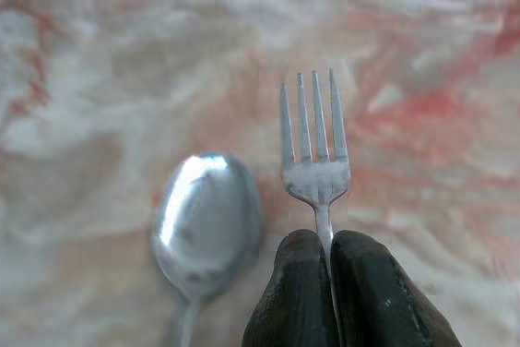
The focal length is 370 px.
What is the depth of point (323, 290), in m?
0.070
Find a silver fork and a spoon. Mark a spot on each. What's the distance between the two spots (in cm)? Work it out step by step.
Silver fork: at (318, 182), depth ≈ 13.3 cm
Spoon: at (207, 230), depth ≈ 13.4 cm
Offset across the image ≈ 4.3 cm
Depth offset = 13.4 - 13.3 = 0.1 cm
Total distance = sqrt(offset across the image^2 + depth offset^2) = sqrt(4.3^2 + 0.1^2) = 4.3 cm
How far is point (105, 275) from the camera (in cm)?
14.1
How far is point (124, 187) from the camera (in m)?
0.173
